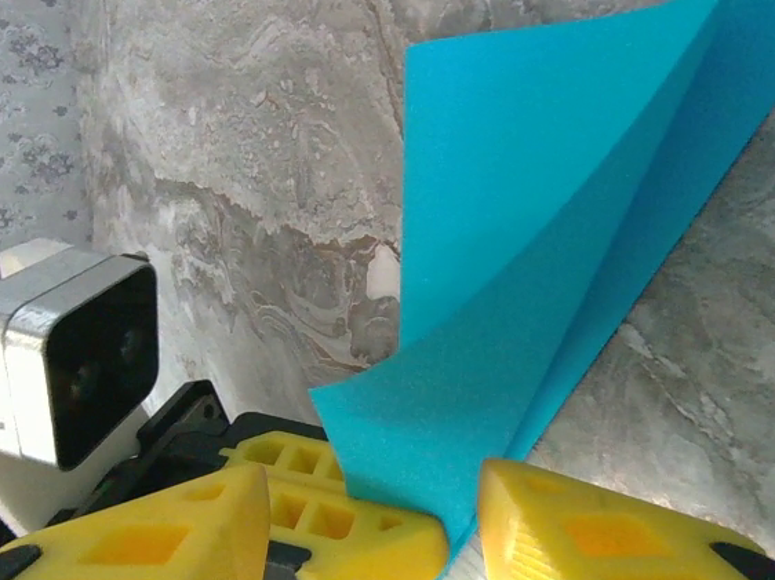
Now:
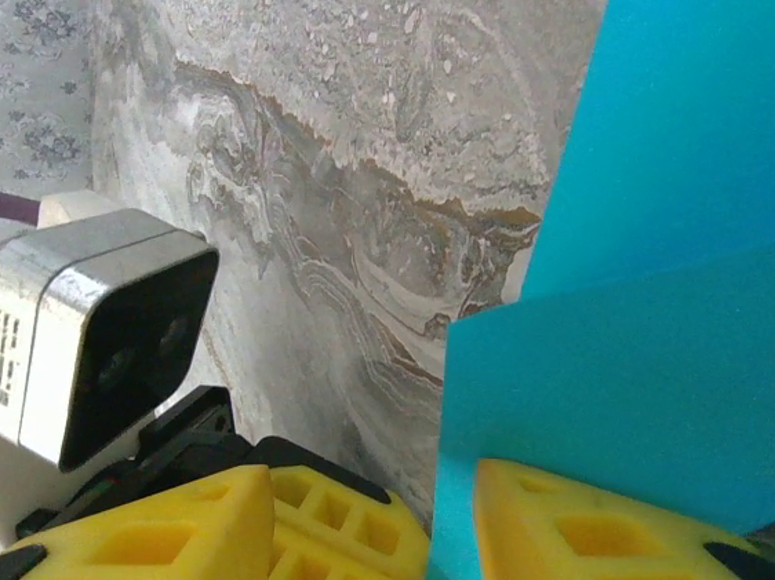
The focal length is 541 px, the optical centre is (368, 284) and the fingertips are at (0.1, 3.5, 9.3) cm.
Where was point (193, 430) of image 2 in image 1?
[183, 422]
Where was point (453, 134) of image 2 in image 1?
[326, 197]
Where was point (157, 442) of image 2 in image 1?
[153, 439]
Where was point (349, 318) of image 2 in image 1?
[290, 341]
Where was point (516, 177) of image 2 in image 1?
[360, 216]
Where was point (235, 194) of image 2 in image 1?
[207, 272]
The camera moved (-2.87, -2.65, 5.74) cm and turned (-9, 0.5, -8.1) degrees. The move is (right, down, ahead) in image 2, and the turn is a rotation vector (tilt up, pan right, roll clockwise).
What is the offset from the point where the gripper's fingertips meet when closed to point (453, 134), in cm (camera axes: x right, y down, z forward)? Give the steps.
Match in image 1: (326, 197)
Lens distortion: small
Corrected for the turn = (326, 197) rotated by (9, -0.5, 8.1) degrees = (339, 101)
Shift in x = 339 - 453 = -114 px
Pixels from centre = 339 - 368 = -29 px
Depth = (focal length · move right - pixels from centre · move ahead) / shift = (541 · (-2.87) - (-29) · 5.74) / (-114) = (-1552.67 - (-166.46)) / (-114) = -1386.21 / (-114) = 12.2 cm
Right of the camera = (x - centre x) · depth / focal length = (453 - 368) · 12.2 / 541 = 1.9 cm
Down from the camera = (y - centre y) · depth / focal length = (134 - 284) · 12.2 / 541 = -3.4 cm
Offset = (right, down, depth) - fingertips = (1.9, -3.4, 12.2) - (0.1, 3.5, 9.3) = (1.8, -6.9, 2.9) cm
Between the fingers? no
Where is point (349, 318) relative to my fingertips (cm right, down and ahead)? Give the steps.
Match in image 1: (290, 341)
Lens distortion: small
Corrected for the turn = (290, 341) rotated by (9, -0.5, 8.1) degrees = (284, 244)
Shift in y = 244 - 318 = -74 px
Pixels from centre = 244 - 284 = -40 px
Depth = (focal length · move down - pixels from centre · move ahead) / shift = (541 · (-2.65) - (-40) · 5.74) / (-74) = (-1433.65 - (-229.6)) / (-74) = -1204.05 / (-74) = 16.3 cm
Right of the camera = (x - centre x) · depth / focal length = (349 - 368) · 16.3 / 541 = -0.6 cm
Down from the camera = (y - centre y) · depth / focal length = (318 - 284) · 16.3 / 541 = 1.0 cm
Offset = (right, down, depth) - fingertips = (-0.6, 1.0, 16.3) - (0.1, 3.5, 9.3) = (-0.7, -2.5, 7.0) cm
Between the fingers? no
